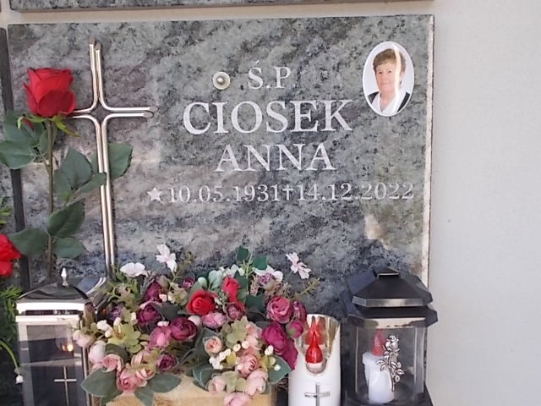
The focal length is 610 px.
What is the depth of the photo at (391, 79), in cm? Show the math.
Endpoints: (388, 41), (388, 116)
Physical size ≈ 10.2 cm
Apparent size = 116 - 41 = 75 px
Distance from the camera = focal length * physical size / apparent size = 610 * 10.2 / 75 = 83.0 cm
